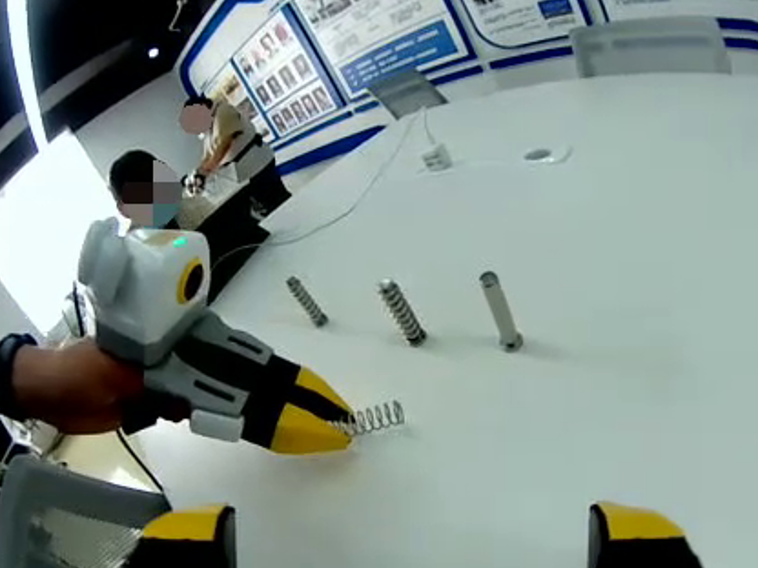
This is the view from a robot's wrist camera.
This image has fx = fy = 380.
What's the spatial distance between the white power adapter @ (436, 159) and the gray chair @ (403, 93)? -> 166.8 centimeters
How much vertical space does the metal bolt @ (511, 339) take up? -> 5.5 centimeters
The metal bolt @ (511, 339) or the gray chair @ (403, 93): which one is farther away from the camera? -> the gray chair
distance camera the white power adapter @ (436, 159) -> 55.2 centimeters
